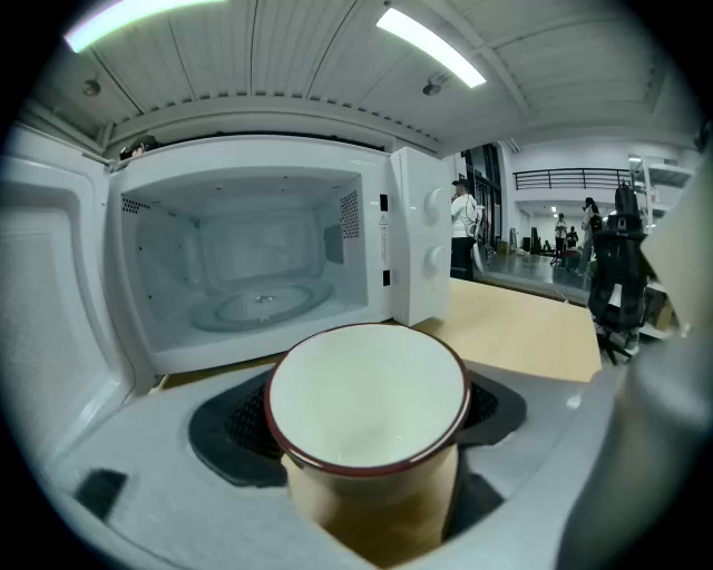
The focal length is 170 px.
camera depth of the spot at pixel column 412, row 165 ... 7.4 inches
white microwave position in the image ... column 256, row 267
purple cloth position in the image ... purple cloth not found
